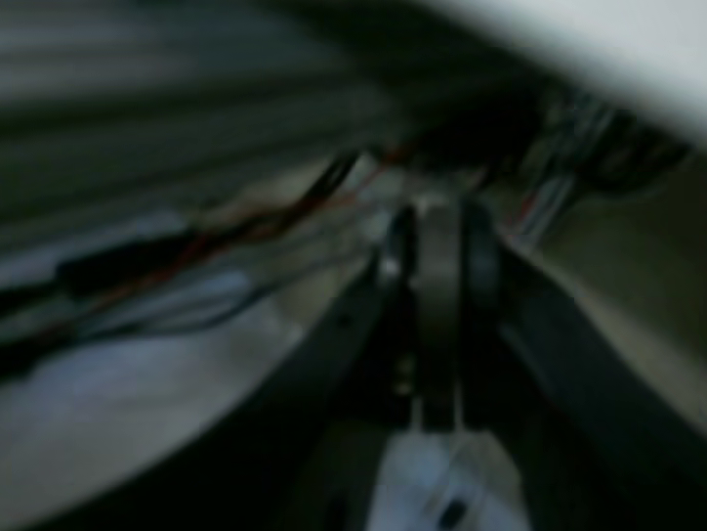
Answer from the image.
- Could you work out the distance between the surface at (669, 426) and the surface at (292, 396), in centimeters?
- Approximately 4.6 centimeters.
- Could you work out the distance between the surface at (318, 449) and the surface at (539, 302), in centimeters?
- Approximately 4.1 centimeters.
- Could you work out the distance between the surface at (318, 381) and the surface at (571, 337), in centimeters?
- Approximately 3.6 centimeters.
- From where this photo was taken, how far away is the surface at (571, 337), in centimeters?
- Looks like 7.4 centimeters.
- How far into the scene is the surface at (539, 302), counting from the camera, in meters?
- 0.082 meters, roughly.
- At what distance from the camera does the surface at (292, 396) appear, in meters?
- I'd say 0.070 meters.
